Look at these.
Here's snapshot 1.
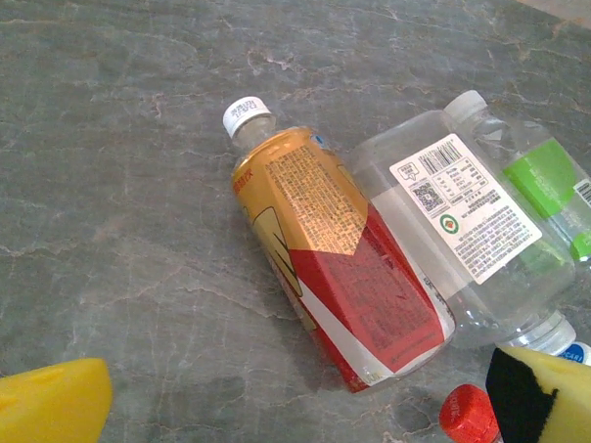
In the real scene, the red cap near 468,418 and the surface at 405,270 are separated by 8.1 cm, point to point.
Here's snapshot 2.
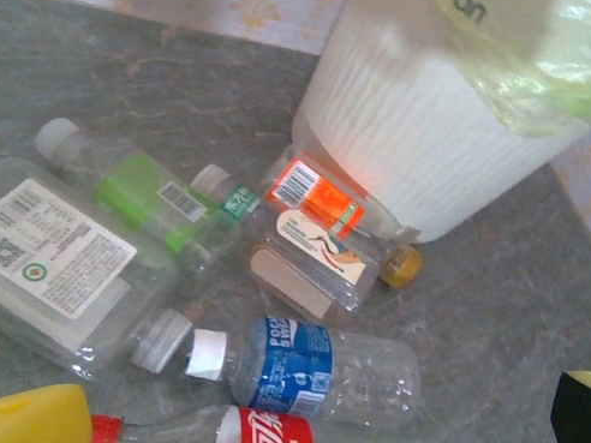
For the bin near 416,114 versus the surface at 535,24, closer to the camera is the surface at 535,24.
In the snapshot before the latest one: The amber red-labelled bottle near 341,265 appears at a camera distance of 18.9 cm.
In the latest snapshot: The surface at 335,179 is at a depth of 41.0 cm.
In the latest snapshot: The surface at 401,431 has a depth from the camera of 36.9 cm.
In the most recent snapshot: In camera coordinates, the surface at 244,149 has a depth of 47.0 cm.
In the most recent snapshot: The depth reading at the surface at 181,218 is 32.9 cm.
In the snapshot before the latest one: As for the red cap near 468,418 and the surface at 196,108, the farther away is the surface at 196,108.
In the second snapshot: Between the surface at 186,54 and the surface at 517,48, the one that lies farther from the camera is the surface at 186,54.
